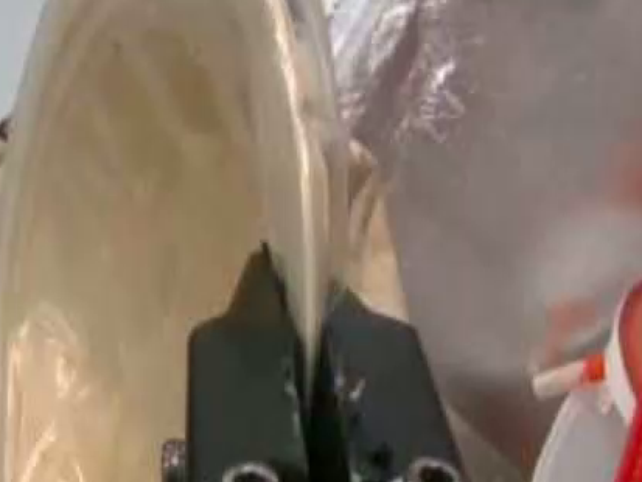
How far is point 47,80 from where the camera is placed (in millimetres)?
206

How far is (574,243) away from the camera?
43.9 cm

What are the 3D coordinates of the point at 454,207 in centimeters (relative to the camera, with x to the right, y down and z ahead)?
(7.6, -1.4, 45.4)

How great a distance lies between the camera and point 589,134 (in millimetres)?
420

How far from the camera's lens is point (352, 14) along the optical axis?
440mm

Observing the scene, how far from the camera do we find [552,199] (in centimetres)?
43.7

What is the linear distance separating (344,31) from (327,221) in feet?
1.052

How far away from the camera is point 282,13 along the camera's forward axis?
14.3 centimetres

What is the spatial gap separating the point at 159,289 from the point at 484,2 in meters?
0.280

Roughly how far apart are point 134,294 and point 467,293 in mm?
290

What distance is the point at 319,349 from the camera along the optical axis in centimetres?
12.5

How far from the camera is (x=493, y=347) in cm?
46.4

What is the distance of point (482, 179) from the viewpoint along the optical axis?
0.449 metres

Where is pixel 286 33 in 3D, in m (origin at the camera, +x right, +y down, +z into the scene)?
(-0.007, -0.028, 0.141)

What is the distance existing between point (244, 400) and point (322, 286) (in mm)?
26

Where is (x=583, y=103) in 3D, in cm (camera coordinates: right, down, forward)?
(13.5, -5.3, 41.7)
